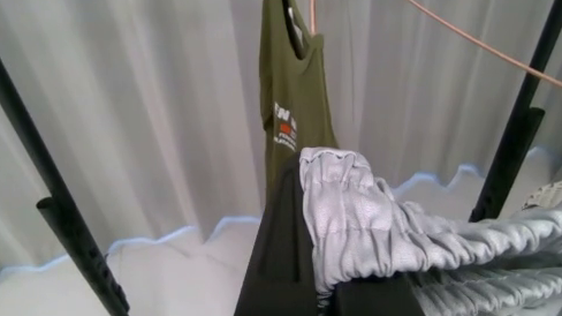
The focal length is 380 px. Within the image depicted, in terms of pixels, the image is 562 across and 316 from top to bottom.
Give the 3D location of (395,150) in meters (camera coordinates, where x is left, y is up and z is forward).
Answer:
(-0.443, 0.027, 1.451)

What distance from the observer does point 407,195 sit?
1526 millimetres

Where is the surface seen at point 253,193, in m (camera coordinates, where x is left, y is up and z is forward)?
(0.098, -0.132, 1.391)

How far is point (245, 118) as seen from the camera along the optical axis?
1.201 meters

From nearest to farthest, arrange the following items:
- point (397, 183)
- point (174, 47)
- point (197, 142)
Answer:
point (174, 47) → point (197, 142) → point (397, 183)

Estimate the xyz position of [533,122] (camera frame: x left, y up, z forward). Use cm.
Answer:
(-39.8, 5.5, 59.1)

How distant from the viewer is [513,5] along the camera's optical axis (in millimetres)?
1201

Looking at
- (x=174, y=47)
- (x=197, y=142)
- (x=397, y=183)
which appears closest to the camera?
(x=174, y=47)

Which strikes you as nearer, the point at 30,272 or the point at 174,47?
the point at 174,47

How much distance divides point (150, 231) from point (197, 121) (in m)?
0.490

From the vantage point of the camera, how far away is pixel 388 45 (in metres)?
1.193

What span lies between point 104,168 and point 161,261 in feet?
1.269

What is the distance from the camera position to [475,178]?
160.5 centimetres

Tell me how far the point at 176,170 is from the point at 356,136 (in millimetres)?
619

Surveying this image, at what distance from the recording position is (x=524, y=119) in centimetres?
59.7

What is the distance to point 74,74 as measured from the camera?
1.011m

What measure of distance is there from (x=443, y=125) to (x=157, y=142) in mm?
1046

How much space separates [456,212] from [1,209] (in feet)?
5.242

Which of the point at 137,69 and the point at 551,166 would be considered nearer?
the point at 137,69

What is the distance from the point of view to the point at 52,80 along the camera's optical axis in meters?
1.011

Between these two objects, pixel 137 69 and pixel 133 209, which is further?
pixel 133 209

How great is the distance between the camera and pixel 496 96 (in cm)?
139.3

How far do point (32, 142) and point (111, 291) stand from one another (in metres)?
0.287
